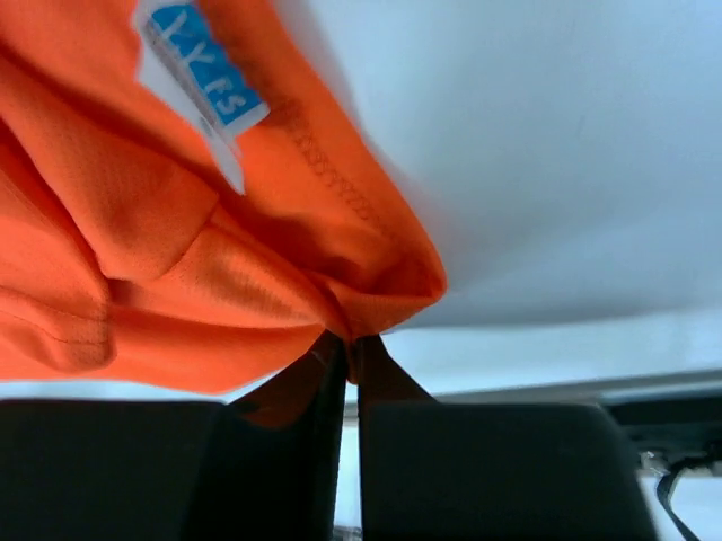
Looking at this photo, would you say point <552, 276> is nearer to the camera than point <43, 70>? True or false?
False
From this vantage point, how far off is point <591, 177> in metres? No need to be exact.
0.09 m
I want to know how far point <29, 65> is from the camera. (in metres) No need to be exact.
0.09 m
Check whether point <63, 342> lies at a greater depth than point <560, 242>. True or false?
True
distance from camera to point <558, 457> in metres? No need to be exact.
0.03 m
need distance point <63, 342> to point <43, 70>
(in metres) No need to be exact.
0.09 m
